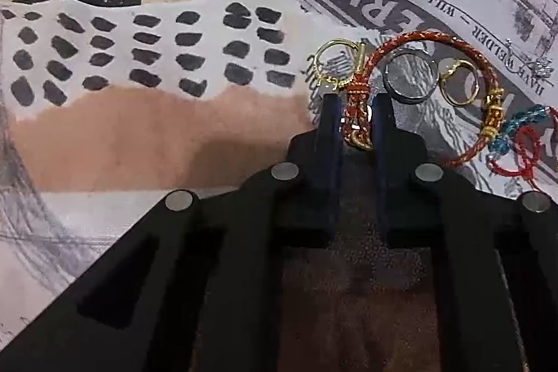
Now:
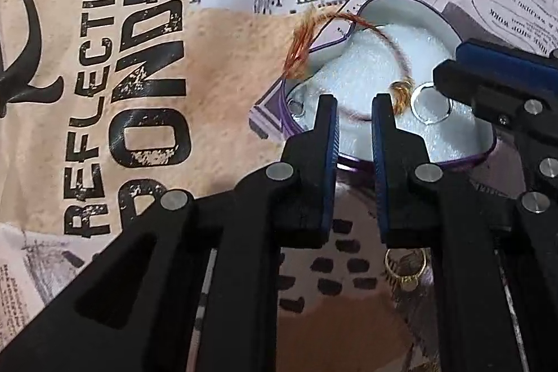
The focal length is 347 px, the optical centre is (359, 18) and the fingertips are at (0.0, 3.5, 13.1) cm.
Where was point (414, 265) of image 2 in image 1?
[342, 70]
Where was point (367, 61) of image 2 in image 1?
out of view
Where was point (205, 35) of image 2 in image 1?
out of view
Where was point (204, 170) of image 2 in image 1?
out of view
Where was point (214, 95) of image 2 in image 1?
out of view
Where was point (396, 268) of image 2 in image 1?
[321, 71]
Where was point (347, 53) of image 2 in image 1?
out of view
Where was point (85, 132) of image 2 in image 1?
out of view
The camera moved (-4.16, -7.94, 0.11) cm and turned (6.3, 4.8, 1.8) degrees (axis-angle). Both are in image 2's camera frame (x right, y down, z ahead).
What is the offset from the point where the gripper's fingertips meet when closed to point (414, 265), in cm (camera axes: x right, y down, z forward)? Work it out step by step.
Match in image 1: (342, 70)
Lens distortion: too large to triangulate
Depth by eye: about 12.9 cm
Right of the camera: about 2.5 cm
Down from the camera: about 11.4 cm
Offset = (right, down, depth) - fingertips = (2.5, 11.4, 12.9) - (0.0, 3.5, 13.1) = (2.5, 7.9, -0.2) cm
Is that point where the fingertips would close? no
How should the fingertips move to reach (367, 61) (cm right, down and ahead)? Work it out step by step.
Match in image 1: out of view, so can't triangulate
Depth by eye: about 17.3 cm
Right of the camera = (x - centre x) * depth / focal length = (367 - 359) * 17.3 / 347 = 0.4 cm
Down from the camera = (y - centre y) * depth / focal length = (61 - 18) * 17.3 / 347 = 2.1 cm
Offset = (right, down, depth) - fingertips = (0.4, 2.1, 17.3) - (0.0, 3.5, 13.1) = (0.4, -1.4, 4.2) cm
Is that point where the fingertips would close? no
